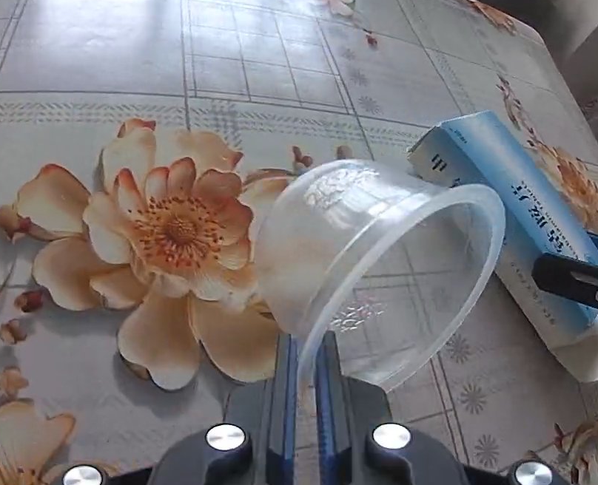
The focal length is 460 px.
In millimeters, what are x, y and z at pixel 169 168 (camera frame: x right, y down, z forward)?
(-58, -33, 196)

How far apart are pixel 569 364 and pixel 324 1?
312mm

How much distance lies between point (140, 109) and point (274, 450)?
0.593 ft

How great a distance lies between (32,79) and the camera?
191mm

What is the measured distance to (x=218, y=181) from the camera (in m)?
0.202

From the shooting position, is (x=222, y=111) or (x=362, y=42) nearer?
(x=222, y=111)

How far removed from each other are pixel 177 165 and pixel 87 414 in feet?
0.373

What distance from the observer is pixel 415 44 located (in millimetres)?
345

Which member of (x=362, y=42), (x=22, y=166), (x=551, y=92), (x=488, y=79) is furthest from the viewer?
(x=551, y=92)

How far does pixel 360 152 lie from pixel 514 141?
0.330ft

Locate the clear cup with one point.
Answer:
[377, 272]

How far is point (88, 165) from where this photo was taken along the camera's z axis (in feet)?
0.593

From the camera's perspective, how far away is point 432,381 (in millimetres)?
189

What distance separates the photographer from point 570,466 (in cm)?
19.2

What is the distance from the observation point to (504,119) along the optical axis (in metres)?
0.339

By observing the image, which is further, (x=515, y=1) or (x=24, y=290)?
(x=515, y=1)

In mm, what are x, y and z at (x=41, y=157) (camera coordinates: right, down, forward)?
(-112, -37, 173)

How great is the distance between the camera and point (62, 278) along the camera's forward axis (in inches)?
6.02
